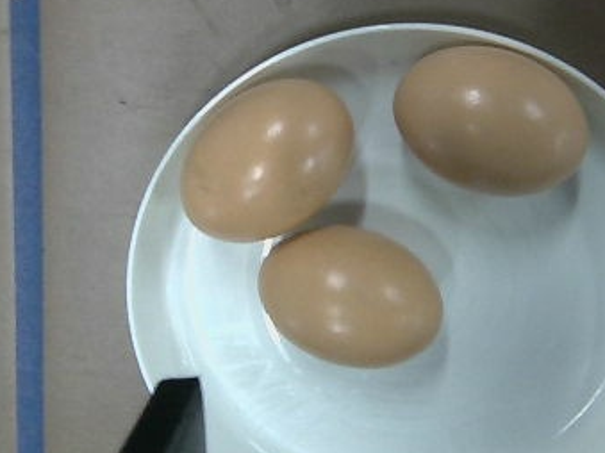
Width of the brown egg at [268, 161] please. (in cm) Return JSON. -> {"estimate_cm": 5.6}
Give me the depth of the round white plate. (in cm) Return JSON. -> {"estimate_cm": 29.7}
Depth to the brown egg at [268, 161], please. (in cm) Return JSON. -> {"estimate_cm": 23.4}
